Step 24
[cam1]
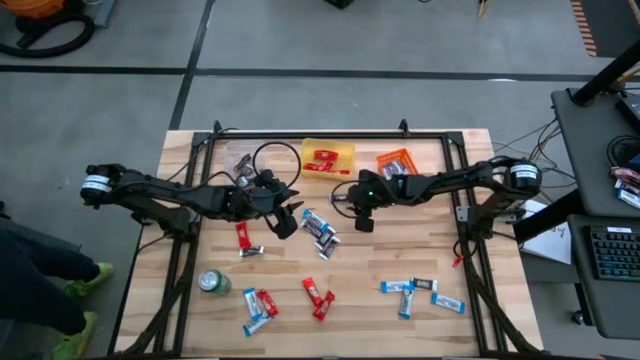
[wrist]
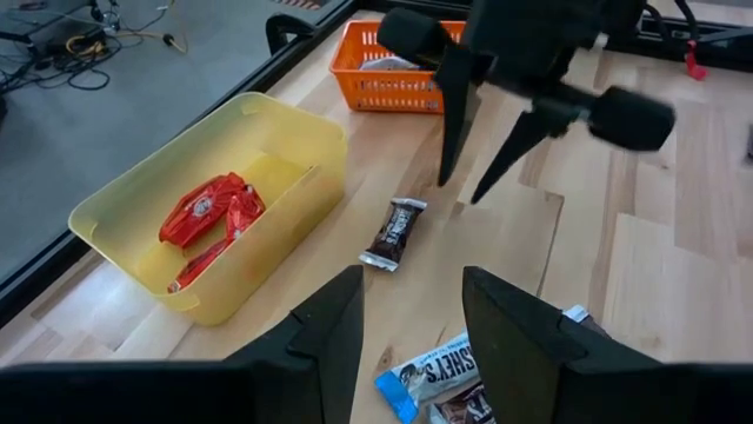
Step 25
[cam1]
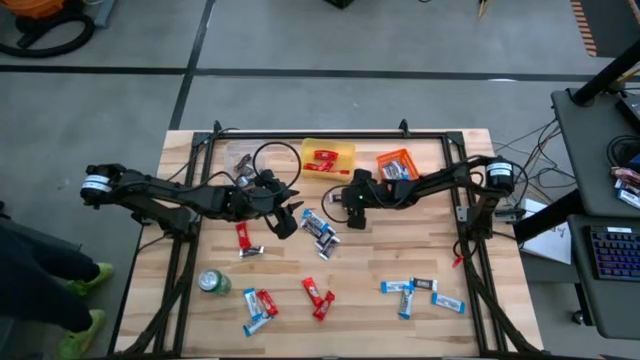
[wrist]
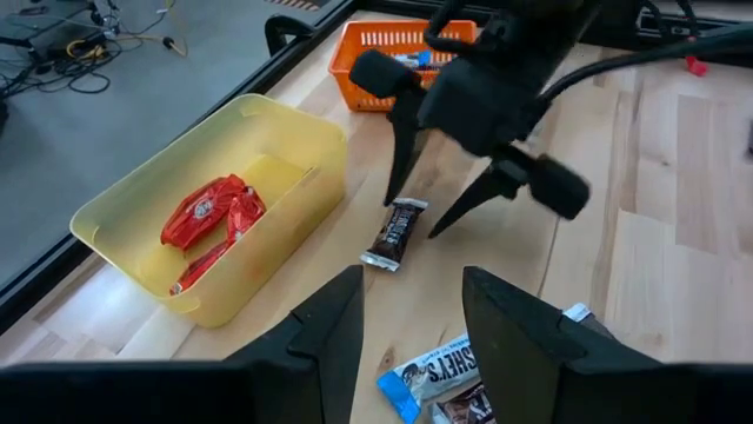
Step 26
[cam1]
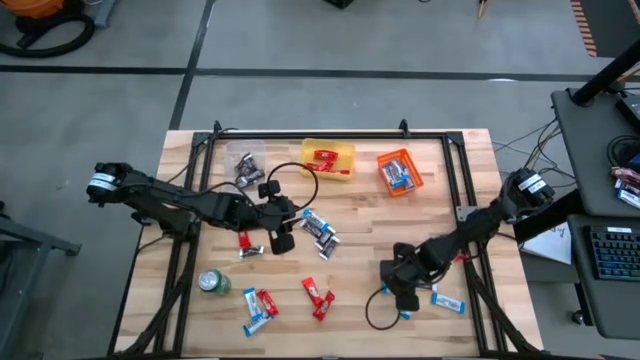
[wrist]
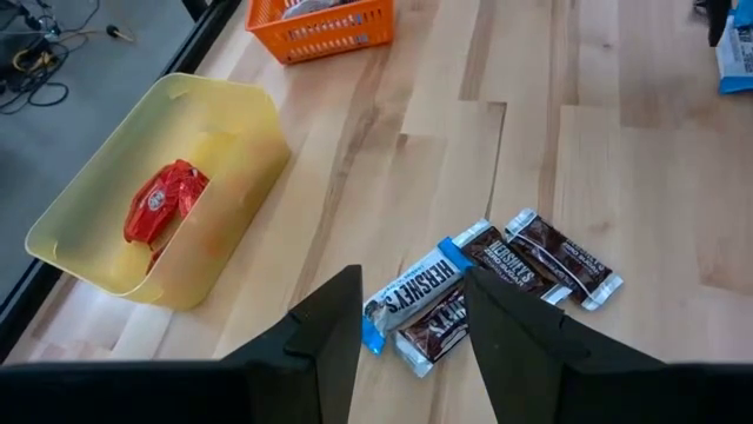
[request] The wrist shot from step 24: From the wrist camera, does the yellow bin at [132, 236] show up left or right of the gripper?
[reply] The lateral correction needed for the yellow bin at [132, 236] is to the left.
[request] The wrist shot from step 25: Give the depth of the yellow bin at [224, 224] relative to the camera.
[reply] The range from the camera to the yellow bin at [224, 224] is 335 mm.
